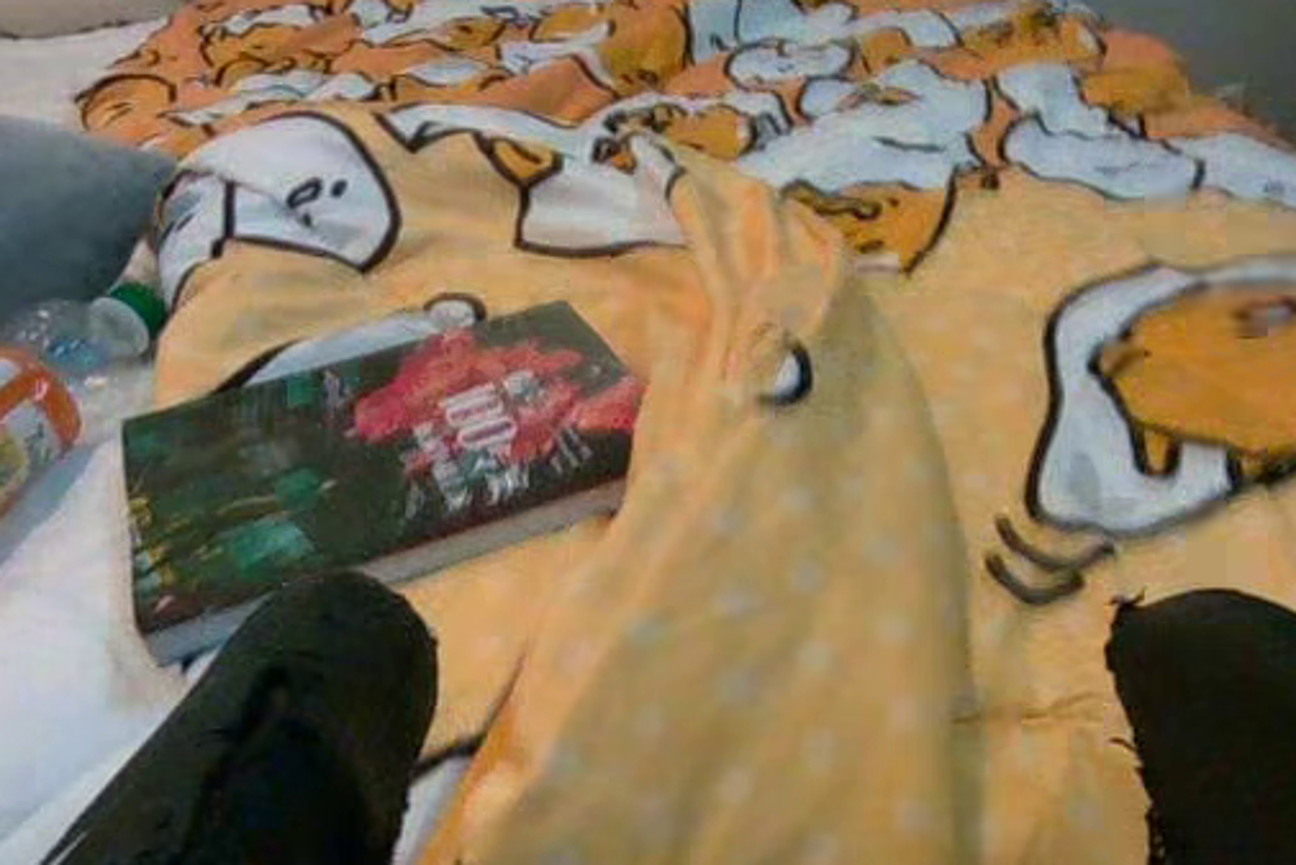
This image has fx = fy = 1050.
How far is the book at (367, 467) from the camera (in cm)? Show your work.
True size ≈ 19.4 cm
Opposite edges: (132, 546), (632, 380)
Size in pixels = √((632 - 132)² + (546 - 380)²) = 527 px
Distance from the camera = focal length × true size / size in pixels = 1050 × 19.4 / 527 = 38.7 cm
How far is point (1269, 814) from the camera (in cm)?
8.0
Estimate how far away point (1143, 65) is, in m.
0.785
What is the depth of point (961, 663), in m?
0.324
